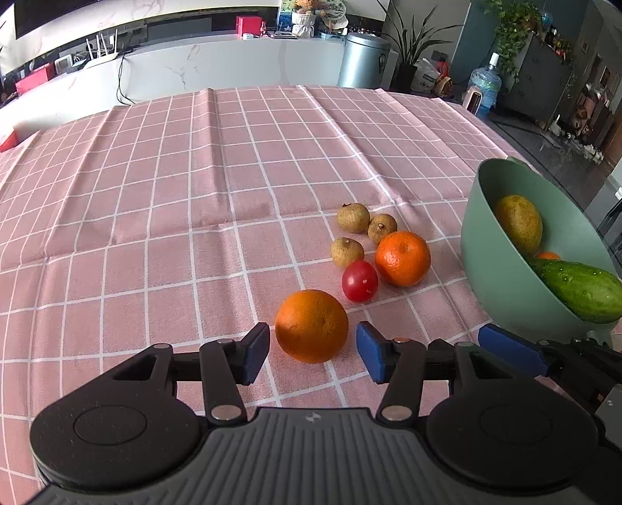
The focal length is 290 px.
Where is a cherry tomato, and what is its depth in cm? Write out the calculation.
Location: (360, 281)
Edges: (360, 260), (360, 303)
Span in pixels = 303 - 260 = 43 px
Real span: about 3.0 cm
Depth = focal length * real span / span in pixels = 290 * 3.0 / 43 = 20.2 cm
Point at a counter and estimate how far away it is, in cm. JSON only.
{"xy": [252, 63], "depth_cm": 129.5}
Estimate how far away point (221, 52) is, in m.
1.18
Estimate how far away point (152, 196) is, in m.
0.25
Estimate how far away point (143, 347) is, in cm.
16.2
